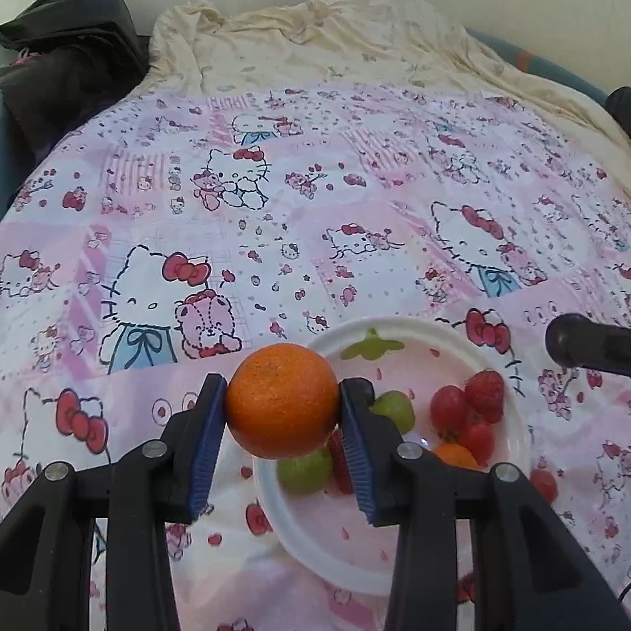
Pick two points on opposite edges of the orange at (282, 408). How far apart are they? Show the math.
Physical size ~ 4.1 cm
Opposite edges: (282, 343), (282, 459)
Size in pixels = 459 - 343 = 116 px
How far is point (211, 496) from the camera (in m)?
0.18
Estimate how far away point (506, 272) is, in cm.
28.6
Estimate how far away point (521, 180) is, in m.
0.40
